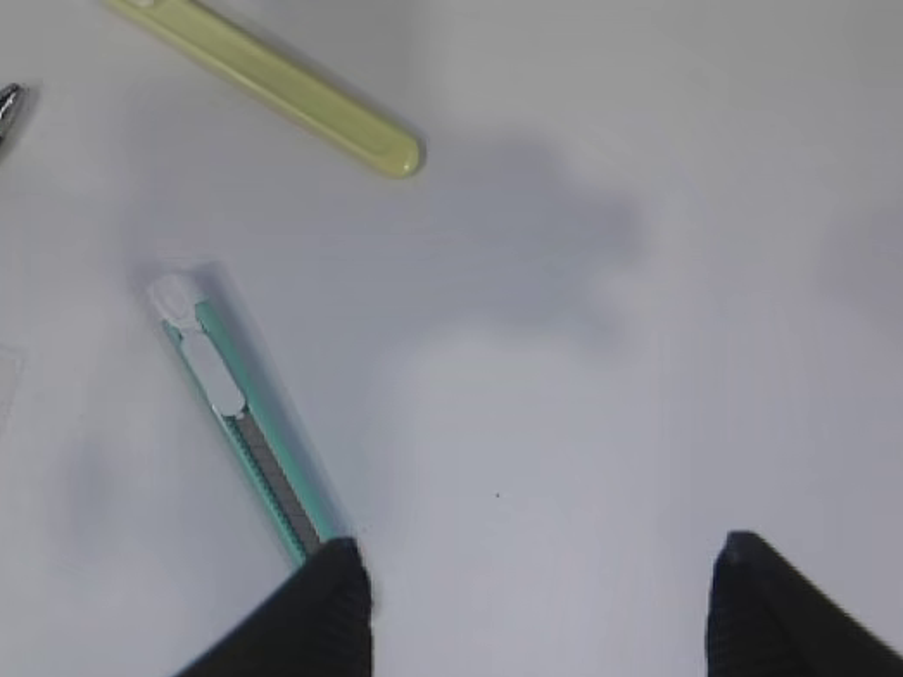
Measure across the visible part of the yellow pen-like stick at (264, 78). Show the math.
True size ~ 1.6 cm
Edge pixels: (255, 94), (281, 51)
Size in the image = sqrt((281 - 255)**2 + (94 - 51)**2) = 50 px
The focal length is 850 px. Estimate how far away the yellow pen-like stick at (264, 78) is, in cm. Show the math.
Distance = focal length * true size / size in the image = 850 * 1.6 / 50 = 27.2 cm
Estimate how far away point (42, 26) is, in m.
0.272
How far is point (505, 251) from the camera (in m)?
0.284
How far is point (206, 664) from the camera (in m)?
0.083
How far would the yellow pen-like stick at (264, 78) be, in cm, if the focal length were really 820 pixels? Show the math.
Distance = focal length * true size / size in the image = 820 * 1.6 / 50 = 26.2 cm
